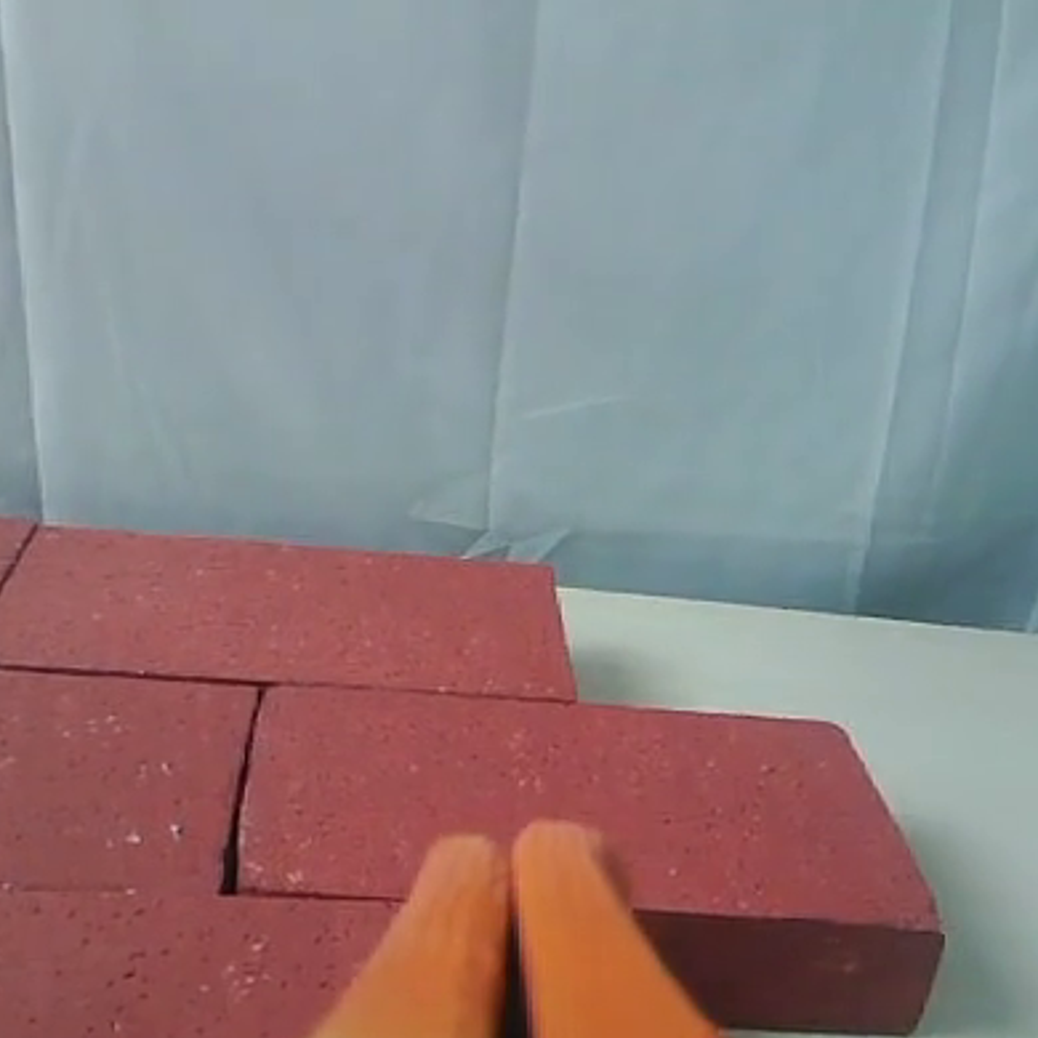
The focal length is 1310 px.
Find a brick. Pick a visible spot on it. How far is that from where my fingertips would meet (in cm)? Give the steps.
Where the fingertips would meet: pixel (517, 928), depth: about 12.0 cm
Brick: pixel (91, 602), depth: about 54.5 cm
Ahead = object depth - fingertip depth = 54.5 - 12.0 = 42.5 cm
Right of the fingertips: about -17.8 cm
Down from the fingertips: about -2.3 cm
Total distance = sqrt(ahead^2 + right^2 + down^2) = sqrt(42.5^2 + (-17.8)^2 + (-2.3)^2) = 46.1 cm
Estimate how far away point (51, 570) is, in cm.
56.4
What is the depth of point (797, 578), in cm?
77.5
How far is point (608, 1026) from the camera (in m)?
0.08
